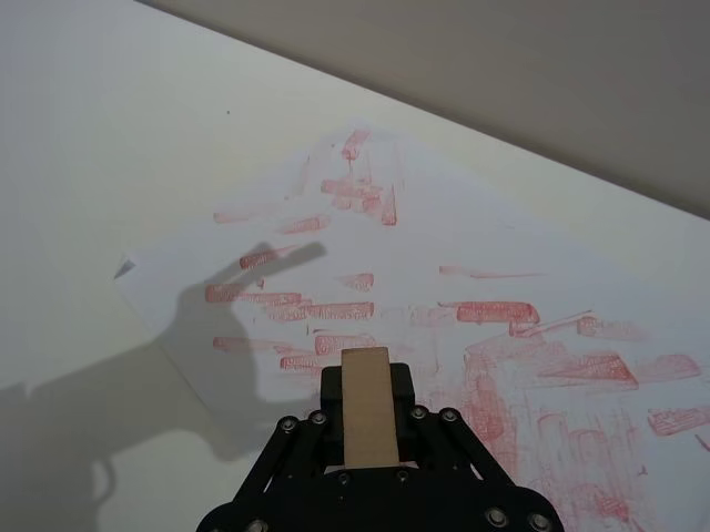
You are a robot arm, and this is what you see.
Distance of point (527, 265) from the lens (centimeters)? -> Point (527, 265) appears at a camera distance of 24.5cm.
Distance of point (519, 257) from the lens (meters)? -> Looking through the camera, point (519, 257) is about 0.248m away.
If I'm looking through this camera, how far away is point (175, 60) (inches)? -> From the viewpoint of this photo, point (175, 60) is 15.4in away.
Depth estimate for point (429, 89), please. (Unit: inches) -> The depth of point (429, 89) is 12.8in.
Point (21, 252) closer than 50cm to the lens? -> yep
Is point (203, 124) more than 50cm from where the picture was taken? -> nope
